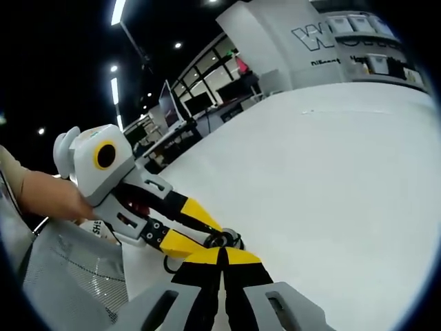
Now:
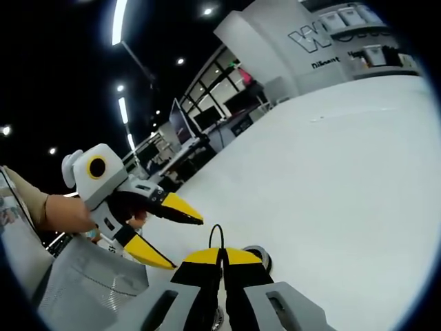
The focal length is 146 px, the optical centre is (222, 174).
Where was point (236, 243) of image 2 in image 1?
hidden
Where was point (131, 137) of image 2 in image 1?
[120, 118]
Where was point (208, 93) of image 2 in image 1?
[202, 79]
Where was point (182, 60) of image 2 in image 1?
[180, 44]
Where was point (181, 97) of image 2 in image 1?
[174, 81]
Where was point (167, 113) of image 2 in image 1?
[157, 95]
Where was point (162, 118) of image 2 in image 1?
[153, 100]
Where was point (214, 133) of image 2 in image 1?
[203, 118]
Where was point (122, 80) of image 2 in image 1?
[116, 61]
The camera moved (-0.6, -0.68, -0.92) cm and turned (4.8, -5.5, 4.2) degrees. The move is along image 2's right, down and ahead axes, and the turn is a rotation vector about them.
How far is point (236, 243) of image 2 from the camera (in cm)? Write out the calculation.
Same point in image 1: hidden, so can't triangulate
Estimated depth ≈ 18.8 cm
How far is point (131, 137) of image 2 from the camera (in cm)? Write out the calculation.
Same point in image 1: (120, 118)
Lens distortion: too large to triangulate
Estimated depth ≈ 349.4 cm
